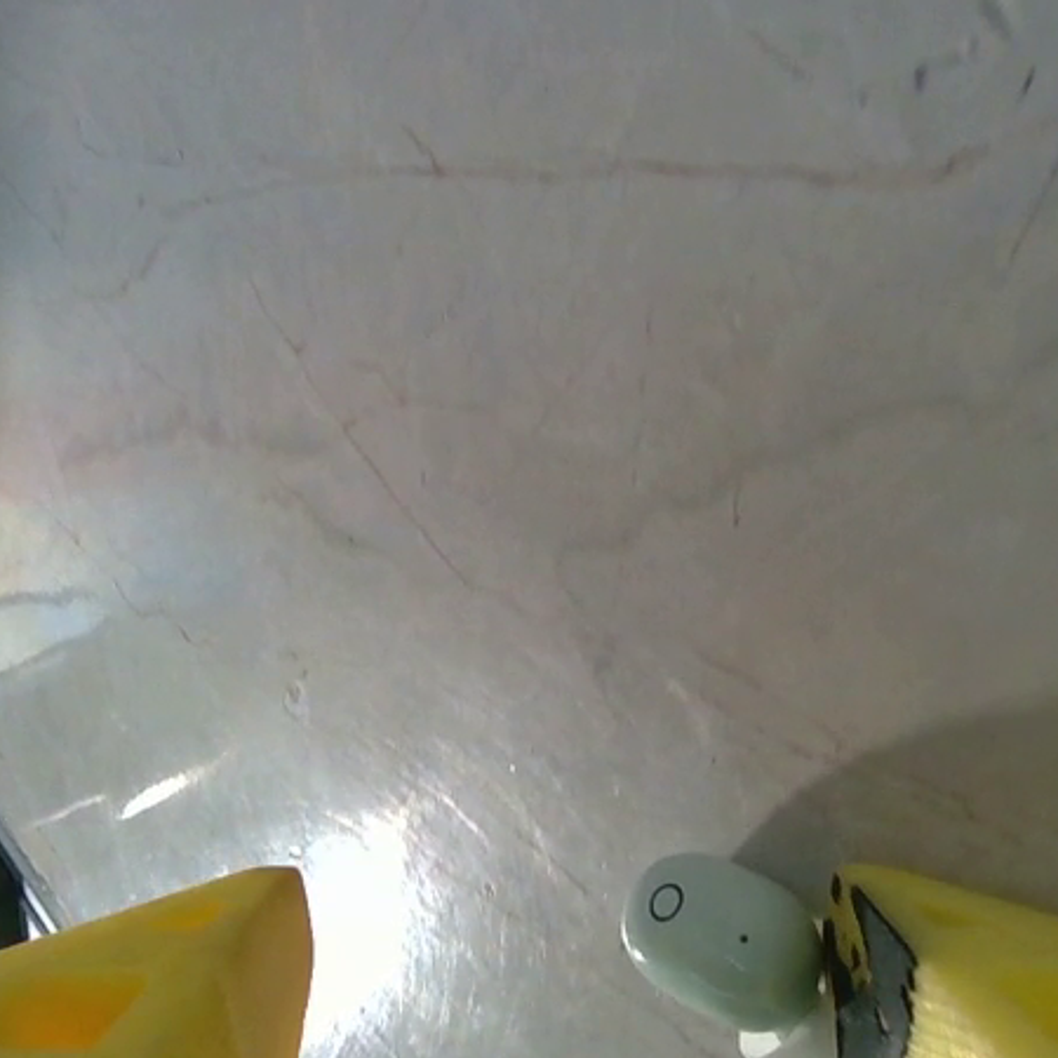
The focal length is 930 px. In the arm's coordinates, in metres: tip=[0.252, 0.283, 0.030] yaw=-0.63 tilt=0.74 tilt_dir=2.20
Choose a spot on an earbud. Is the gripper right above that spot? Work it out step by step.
Earbud: at (727, 936)
Going straight down, the gripper lands at: (645, 858)
Offset right in the picture: about 0.012 m
Offset up in the picture: about -0.003 m
Picture right, in the arm's axes = (cos(yaw), sin(yaw)) = (cos(-0.63), sin(-0.63)) = (0.808, -0.589)
Picture up, in the arm's axes = (-sin(yaw), cos(yaw)) = (0.589, 0.808)
Move = offset right * picture right + offset up * picture up = 0.012 * (0.808, -0.589) + (-0.003) * (0.589, 0.808) = (0.008, -0.009) m
New position = tip + move = (0.252, 0.283) + (0.008, -0.009) = (0.260, 0.274) m
Length of the move = sqrt(0.008^2 + (-0.009)^2) = 0.012 m
Lined up (within 0.02 m)? 0.012 < 0.02, so yes
